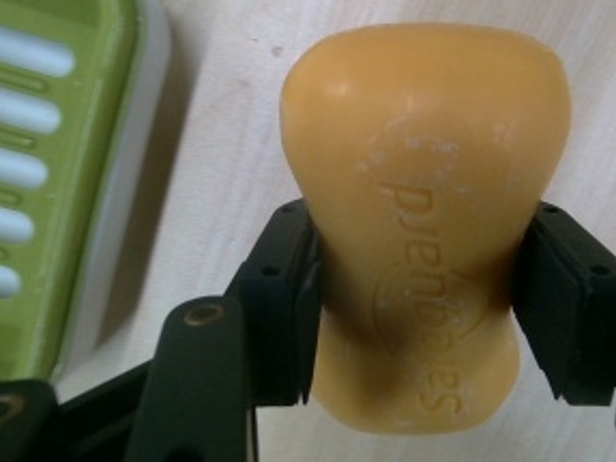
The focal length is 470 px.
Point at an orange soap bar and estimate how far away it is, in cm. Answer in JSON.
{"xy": [426, 172], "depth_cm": 6.9}
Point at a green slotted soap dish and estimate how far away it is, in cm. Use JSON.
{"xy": [13, 162], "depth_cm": 14.0}
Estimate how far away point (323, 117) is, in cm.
7.0
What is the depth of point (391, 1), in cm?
15.2
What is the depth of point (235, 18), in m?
0.149
